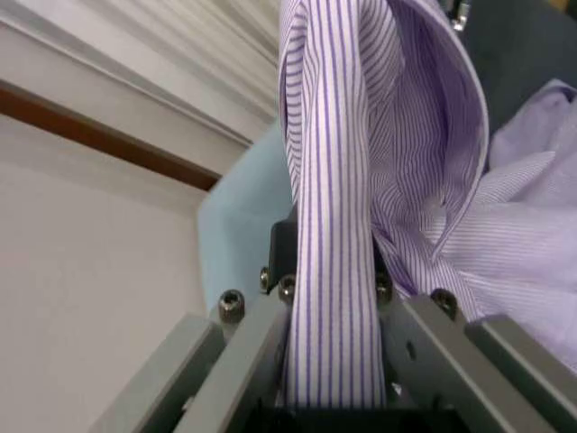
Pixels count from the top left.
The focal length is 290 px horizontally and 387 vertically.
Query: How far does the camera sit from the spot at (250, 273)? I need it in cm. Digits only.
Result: 64.7
